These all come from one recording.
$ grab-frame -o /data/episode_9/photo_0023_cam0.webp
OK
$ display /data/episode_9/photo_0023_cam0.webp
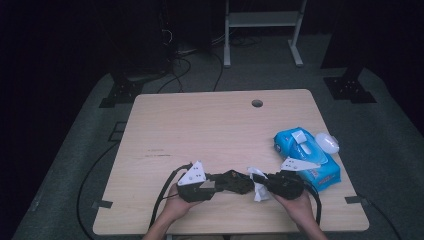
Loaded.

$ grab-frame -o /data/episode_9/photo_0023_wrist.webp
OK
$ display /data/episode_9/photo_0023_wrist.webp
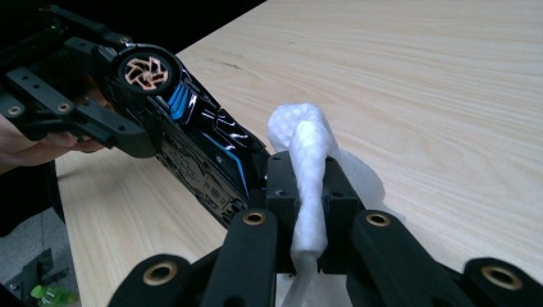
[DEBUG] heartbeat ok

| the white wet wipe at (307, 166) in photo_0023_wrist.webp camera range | 0.089 metres |
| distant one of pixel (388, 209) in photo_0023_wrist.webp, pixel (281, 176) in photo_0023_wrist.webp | pixel (388, 209) in photo_0023_wrist.webp |
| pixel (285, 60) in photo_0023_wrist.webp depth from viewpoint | 0.366 metres |
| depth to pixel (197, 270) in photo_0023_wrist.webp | 0.060 metres |
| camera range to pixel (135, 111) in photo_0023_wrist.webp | 0.150 metres |
